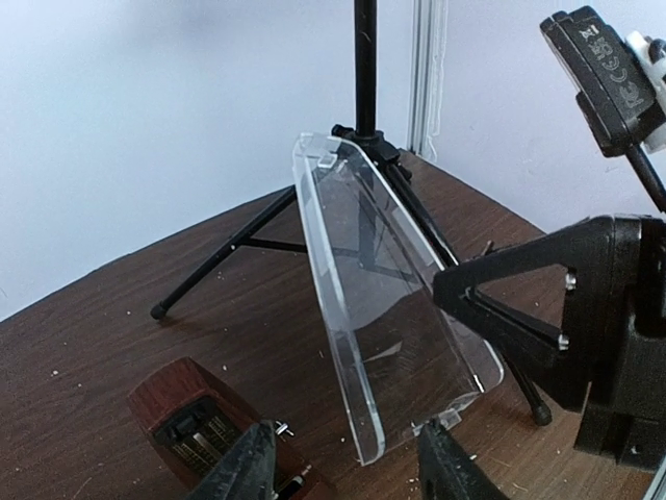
**Where along the depth axis is the point at 60,232, counting from the camera? In centimeters, please.**
42.2

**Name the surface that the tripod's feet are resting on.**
A dark brown wood-look surface.

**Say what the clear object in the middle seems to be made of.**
It seems to be made of clear plastic.

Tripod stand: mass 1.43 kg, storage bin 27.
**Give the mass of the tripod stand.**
1.43 kg

**Compared with the point at 182,422, is the point at 65,193 closer to the camera? (Y/N)**
N

**Please identify which of the point at 554,424 and the point at 614,368 is nearest the camera.**
point at 614,368

**Which one is deeper in the image, the spot at 193,427 or the point at 79,289?**
point at 79,289

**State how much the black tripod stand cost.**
Can't tell from the photo.

